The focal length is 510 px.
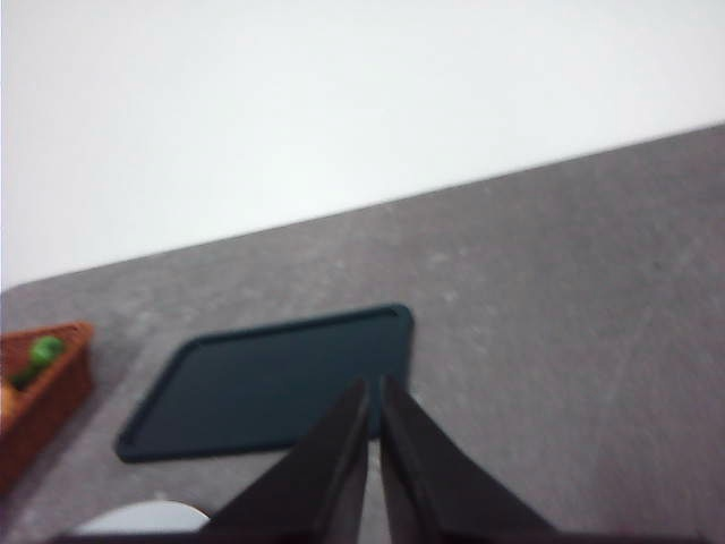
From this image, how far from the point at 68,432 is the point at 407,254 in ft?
1.31

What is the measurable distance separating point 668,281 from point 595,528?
0.24 meters

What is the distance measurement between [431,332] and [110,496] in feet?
0.98

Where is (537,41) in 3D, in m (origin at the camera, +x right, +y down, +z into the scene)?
(0.202, -0.279, 0.624)

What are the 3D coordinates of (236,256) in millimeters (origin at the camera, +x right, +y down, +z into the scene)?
(-200, -20, 756)

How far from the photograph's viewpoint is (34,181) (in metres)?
0.83

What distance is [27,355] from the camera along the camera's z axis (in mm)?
578

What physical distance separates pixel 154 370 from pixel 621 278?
1.568 ft

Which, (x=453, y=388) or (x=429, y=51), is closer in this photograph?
(x=453, y=388)

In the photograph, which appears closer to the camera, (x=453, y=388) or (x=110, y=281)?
(x=453, y=388)

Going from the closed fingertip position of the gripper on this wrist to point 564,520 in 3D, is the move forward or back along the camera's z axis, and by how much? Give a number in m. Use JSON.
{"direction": "forward", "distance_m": 0.167}

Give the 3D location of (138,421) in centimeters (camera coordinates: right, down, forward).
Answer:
(-21.7, 14.0, 47.8)

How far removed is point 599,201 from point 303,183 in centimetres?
40.7

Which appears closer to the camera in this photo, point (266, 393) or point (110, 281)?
point (266, 393)

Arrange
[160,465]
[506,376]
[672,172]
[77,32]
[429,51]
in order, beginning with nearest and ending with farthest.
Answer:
[506,376] → [160,465] → [672,172] → [429,51] → [77,32]

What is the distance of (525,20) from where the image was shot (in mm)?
615

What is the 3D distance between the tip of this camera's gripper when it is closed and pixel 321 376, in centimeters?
34.4

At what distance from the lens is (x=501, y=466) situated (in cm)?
33.2

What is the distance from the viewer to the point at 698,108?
2.089 feet

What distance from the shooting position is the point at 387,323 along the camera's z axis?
495 mm

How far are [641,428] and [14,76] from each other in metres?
0.89

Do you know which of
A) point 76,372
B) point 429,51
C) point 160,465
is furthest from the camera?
point 429,51

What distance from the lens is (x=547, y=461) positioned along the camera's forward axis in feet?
1.06

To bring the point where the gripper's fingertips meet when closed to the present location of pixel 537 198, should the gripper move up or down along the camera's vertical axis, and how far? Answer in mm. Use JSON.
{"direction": "up", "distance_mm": 118}

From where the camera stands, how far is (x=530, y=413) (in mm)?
360

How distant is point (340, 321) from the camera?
1.709 feet

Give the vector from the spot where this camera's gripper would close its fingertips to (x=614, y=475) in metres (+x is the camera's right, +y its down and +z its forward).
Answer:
(0.143, 0.092, 0.181)
